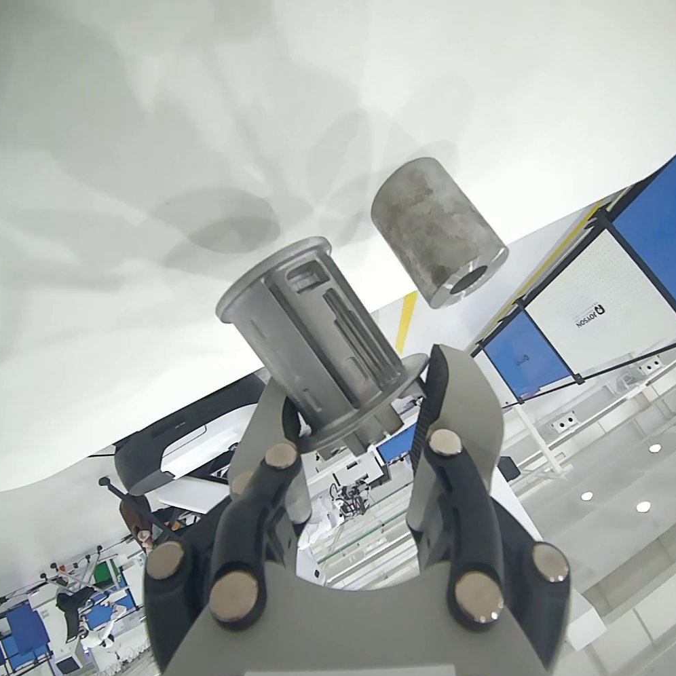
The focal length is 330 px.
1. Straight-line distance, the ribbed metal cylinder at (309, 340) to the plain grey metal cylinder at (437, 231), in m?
0.071 m
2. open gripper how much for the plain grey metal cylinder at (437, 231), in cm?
3.9 cm
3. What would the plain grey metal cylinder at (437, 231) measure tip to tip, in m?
0.061 m
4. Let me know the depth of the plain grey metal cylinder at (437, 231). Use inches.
5.0 in
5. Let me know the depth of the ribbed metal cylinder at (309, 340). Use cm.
9.4 cm
